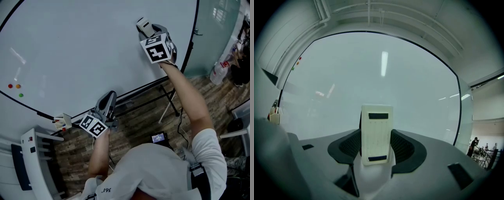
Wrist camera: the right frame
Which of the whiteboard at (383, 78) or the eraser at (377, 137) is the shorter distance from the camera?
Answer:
It's the eraser.
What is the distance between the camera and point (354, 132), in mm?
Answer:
Approximately 80 millimetres.
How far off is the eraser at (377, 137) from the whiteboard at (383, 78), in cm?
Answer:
Close to 13.1 centimetres.
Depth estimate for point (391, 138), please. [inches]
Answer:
Somewhere near 3.5 inches.
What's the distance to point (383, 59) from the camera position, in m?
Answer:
About 0.160 metres from the camera.
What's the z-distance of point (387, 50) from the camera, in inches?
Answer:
I'd say 6.6 inches.
